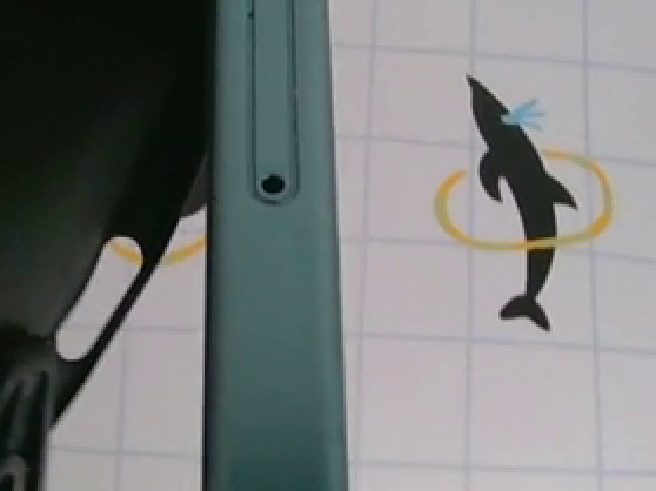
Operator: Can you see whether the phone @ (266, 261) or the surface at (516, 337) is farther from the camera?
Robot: surface at (516, 337)
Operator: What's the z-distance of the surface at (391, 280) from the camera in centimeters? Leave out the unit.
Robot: 64.8
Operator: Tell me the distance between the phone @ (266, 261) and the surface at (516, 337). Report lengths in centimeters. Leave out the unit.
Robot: 60.9
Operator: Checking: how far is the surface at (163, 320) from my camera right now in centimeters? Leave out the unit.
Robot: 60.7
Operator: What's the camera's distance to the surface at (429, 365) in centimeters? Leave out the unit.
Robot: 64.3
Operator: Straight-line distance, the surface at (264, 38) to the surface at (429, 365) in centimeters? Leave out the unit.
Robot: 57.9
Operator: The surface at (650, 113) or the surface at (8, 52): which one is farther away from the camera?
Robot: surface at (650, 113)
